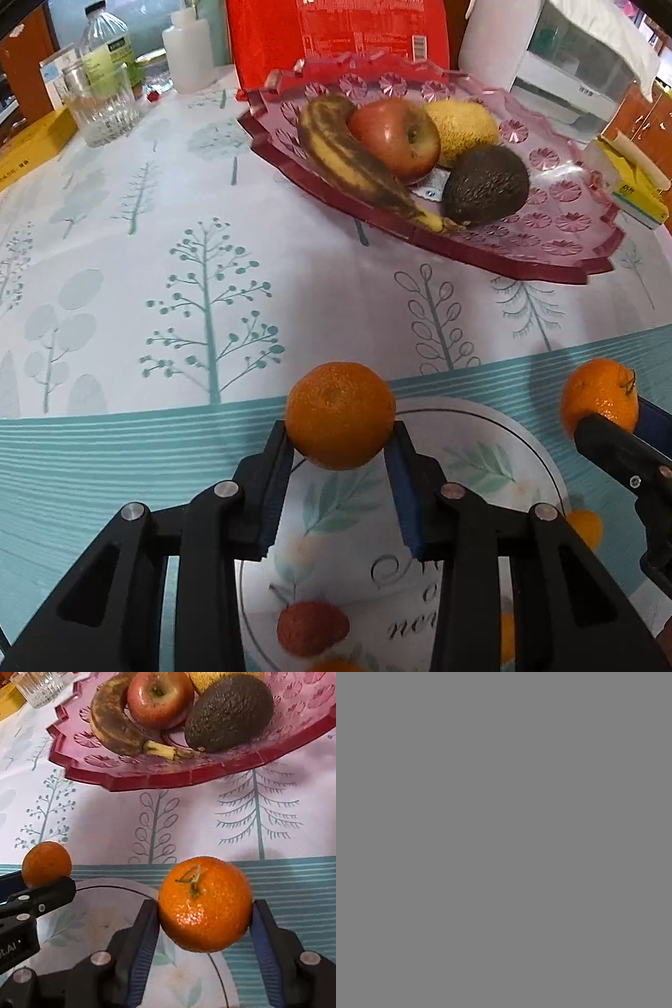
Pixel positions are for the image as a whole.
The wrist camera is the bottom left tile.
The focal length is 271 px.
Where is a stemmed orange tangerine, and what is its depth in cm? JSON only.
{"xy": [204, 904], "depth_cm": 10.5}
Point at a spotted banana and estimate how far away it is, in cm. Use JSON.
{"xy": [110, 722], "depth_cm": 20.3}
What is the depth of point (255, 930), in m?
0.104
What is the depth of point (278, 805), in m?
0.194
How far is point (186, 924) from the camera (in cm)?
10.5
